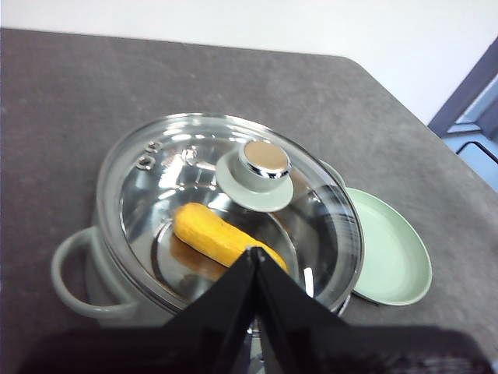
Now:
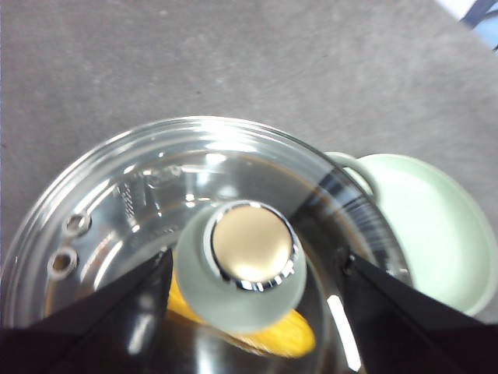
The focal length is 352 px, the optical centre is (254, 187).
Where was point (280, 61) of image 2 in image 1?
[276, 120]
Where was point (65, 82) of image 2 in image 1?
[116, 105]
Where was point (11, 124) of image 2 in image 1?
[73, 124]
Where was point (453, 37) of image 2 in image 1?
[409, 126]
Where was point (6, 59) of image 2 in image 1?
[74, 83]
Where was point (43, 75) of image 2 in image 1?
[100, 98]
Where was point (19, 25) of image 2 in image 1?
[85, 64]
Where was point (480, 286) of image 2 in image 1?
[422, 289]
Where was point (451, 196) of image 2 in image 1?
[402, 226]
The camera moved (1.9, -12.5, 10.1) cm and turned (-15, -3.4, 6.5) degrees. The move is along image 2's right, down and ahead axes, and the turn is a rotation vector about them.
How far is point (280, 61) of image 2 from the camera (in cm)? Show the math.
In image 1: (276, 120)
Lens distortion: small
Without the rotation = (276, 120) rotated by (15, 3.4, -6.5) degrees = (286, 13)
Parallax in y = 13 - 61 = -48 px
Pixels from centre = 13 - 187 = -174 px
Depth = (focal length * move down - pixels from centre * move ahead) / parallax = (352 * (-12.5) - (-174) * 10.1) / (-48) = (-4400 - (-1757.4)) / (-48) = -2642.6 / (-48) = 55.1 cm
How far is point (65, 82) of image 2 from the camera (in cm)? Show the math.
In image 1: (116, 105)
Lens distortion: small
Without the rotation = (116, 105) rotated by (15, 3.4, -6.5) degrees = (113, 20)
Parallax in y = 20 - 82 = -62 px
Pixels from centre = 20 - 187 = -167 px
Depth = (focal length * move down - pixels from centre * move ahead) / parallax = (352 * (-12.5) - (-167) * 10.1) / (-62) = (-4400 - (-1686.7)) / (-62) = -2713.3 / (-62) = 43.8 cm
